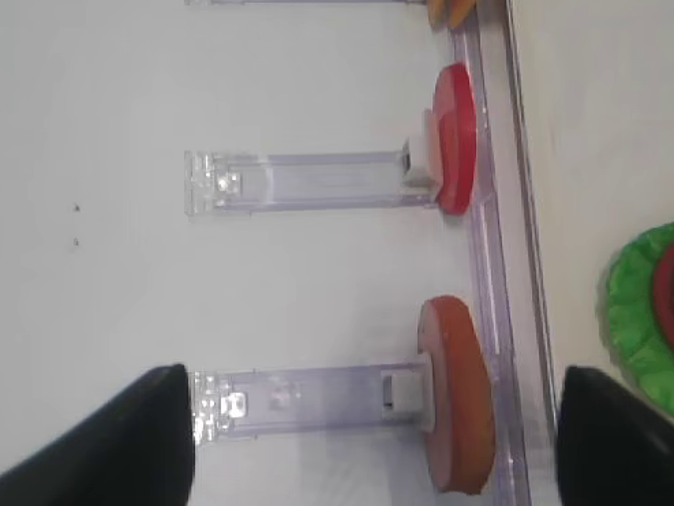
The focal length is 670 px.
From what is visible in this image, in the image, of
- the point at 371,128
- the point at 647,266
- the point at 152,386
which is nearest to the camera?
the point at 152,386

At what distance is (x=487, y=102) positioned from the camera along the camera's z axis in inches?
16.35

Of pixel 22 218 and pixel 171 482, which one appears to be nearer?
pixel 171 482

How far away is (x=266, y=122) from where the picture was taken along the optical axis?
1.342ft

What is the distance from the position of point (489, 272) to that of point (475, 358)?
11.4 centimetres

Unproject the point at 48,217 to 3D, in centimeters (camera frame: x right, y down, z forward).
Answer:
(-16.3, -2.0, 39.1)

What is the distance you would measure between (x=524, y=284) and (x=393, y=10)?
0.194 meters

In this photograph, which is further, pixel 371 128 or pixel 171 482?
pixel 371 128

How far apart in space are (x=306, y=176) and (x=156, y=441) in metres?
0.309

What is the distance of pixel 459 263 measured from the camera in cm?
39.7

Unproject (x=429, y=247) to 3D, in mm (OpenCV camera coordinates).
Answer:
(55, -3, 398)

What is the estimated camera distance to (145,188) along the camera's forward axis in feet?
1.300

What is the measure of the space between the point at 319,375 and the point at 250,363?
0.130 ft

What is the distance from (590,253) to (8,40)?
37.3 centimetres

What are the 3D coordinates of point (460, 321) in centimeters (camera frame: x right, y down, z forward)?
(5.6, 3.1, 30.2)

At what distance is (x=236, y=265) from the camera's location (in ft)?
1.279

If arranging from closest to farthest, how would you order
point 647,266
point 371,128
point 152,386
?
point 152,386, point 647,266, point 371,128

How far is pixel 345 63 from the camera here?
419 millimetres

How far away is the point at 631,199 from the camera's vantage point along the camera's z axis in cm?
40.9

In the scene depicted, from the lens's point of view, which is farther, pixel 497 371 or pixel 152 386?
pixel 497 371

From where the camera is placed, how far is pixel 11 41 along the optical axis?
16.20 inches

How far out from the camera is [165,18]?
420 millimetres

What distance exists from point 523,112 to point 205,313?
0.229 m
